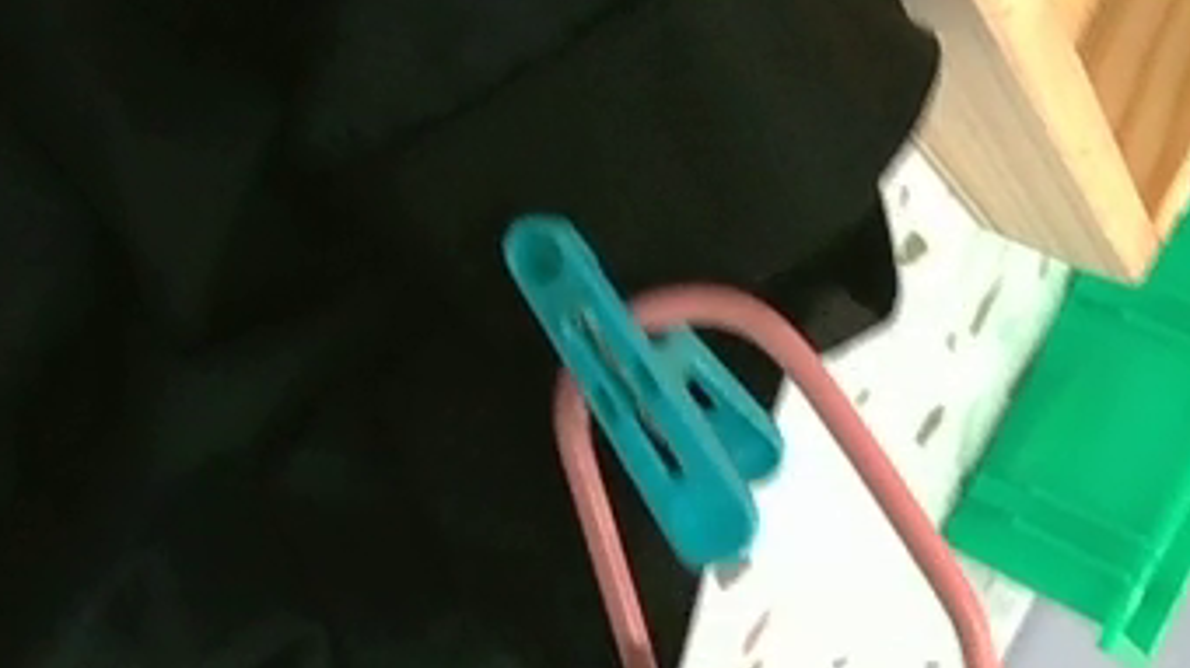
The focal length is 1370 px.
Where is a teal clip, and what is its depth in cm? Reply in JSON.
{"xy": [687, 428], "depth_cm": 16.8}
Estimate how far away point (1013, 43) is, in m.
0.27
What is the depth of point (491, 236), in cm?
17.2
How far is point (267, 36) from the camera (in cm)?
15.7
